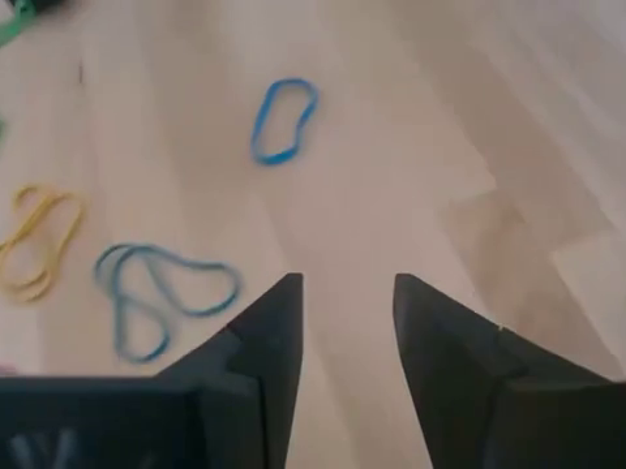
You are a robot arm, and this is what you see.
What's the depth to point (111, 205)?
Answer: Approximately 26.5 centimeters.
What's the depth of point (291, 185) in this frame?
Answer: The camera is 26.8 centimeters from point (291, 185).
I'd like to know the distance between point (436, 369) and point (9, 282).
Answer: Somewhere around 25.8 centimeters.
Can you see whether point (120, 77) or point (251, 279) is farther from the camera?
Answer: Point (120, 77).
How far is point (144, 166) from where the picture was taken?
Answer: It's roughly 27.8 centimeters from the lens.
